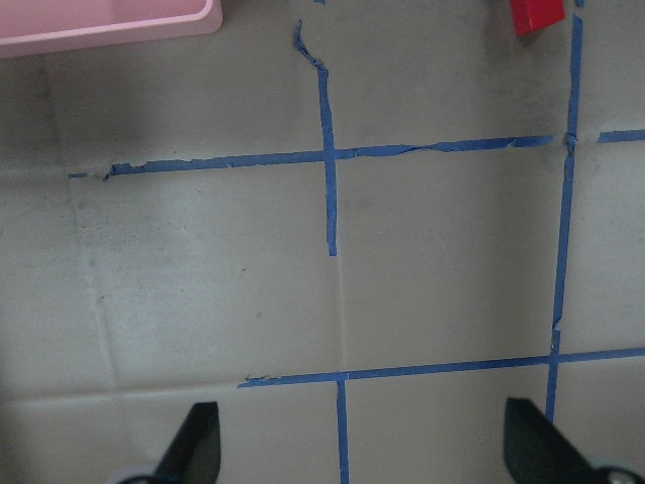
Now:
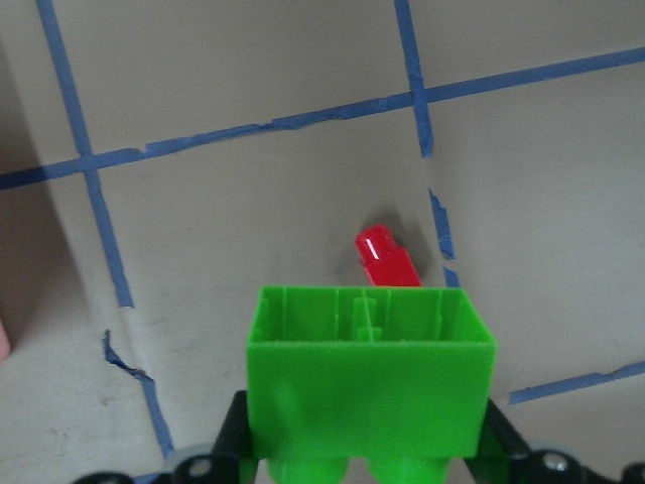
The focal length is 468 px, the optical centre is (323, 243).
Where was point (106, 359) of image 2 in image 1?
[295, 45]
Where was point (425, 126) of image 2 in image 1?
out of view
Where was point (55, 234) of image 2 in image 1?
out of view
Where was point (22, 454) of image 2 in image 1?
[215, 119]
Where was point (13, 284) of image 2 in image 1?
out of view
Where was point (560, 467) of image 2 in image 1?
on the gripper
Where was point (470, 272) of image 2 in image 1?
[593, 22]
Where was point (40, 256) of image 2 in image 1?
out of view
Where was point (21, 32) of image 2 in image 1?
out of view
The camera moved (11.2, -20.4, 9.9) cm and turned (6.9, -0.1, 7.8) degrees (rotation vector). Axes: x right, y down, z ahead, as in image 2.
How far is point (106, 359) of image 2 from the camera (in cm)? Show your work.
Match in image 1: (295, 45)
Lens distortion: small
Corrected for the turn = (295, 45) rotated by (-6.9, 0.1, -7.8) degrees = (275, 114)
Disparity in y = 114 - 359 = -245 px
Pixels from centre = 114 - 243 = -129 px
Depth = (focal length × move down - pixels from centre × move ahead) / disparity = (468 × (-20.4) - (-129) × 9.9) / (-245) = (-9547.2 - (-1277.1)) / (-245) = -8270.1 / (-245) = 33.8 cm
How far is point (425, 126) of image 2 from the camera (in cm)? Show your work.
Match in image 1: out of view, so can't triangulate
Estimated depth ≈ 33.3 cm
